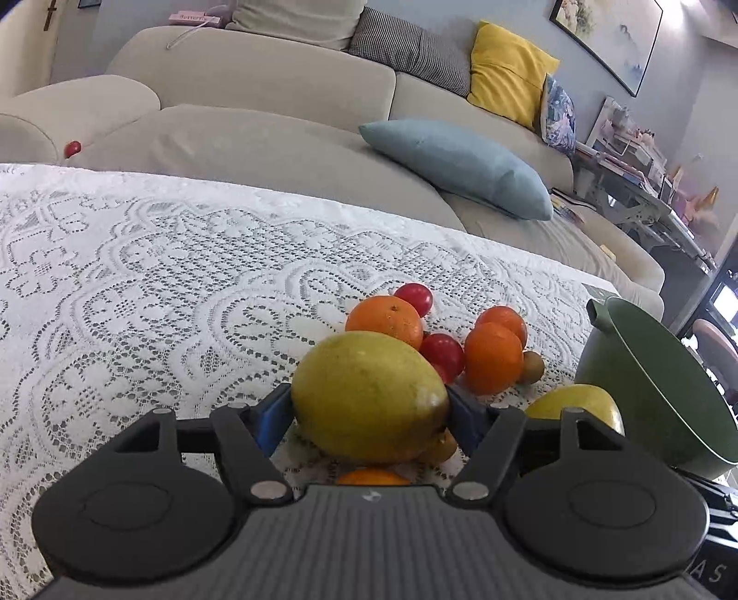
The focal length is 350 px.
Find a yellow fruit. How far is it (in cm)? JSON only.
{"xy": [370, 400], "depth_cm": 11.6}
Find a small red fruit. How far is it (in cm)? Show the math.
Pixel: (419, 292)
Edge pixels: (403, 285), (430, 308)
Apparent size = √((430 − 403)² + (308 − 285)²) = 35 px
Real size ≈ 2.7 cm
Distance from the camera = focal length × real size ÷ apparent size = 350 × 2.7 ÷ 35 = 27.0 cm
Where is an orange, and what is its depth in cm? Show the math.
Pixel: (388, 315)
Edge pixels: (353, 309), (422, 327)
Apparent size = √((422 − 353)² + (327 − 309)²) = 71 px
Real size ≈ 4.3 cm
Distance from the camera = focal length × real size ÷ apparent size = 350 × 4.3 ÷ 71 = 21.2 cm
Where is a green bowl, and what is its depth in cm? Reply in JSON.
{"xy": [659, 363], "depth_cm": 26.7}
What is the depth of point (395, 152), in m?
0.674
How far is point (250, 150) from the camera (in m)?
0.494
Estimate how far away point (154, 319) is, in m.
0.182
